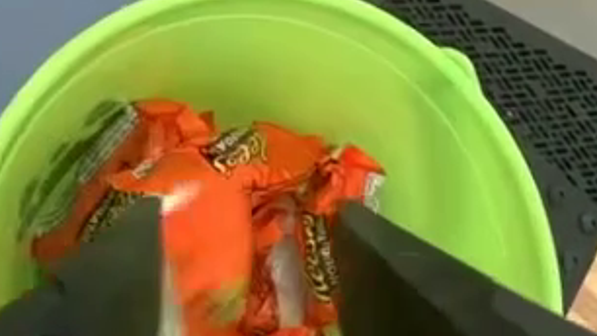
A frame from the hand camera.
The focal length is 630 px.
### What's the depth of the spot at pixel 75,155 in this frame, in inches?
7.4

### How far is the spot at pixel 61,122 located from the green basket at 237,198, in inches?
2.2

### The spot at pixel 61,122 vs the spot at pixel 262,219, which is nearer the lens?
spot at pixel 61,122

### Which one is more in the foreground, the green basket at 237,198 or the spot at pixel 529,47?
green basket at 237,198

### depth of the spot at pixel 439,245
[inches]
7.5

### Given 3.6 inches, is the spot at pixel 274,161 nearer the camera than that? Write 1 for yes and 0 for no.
0

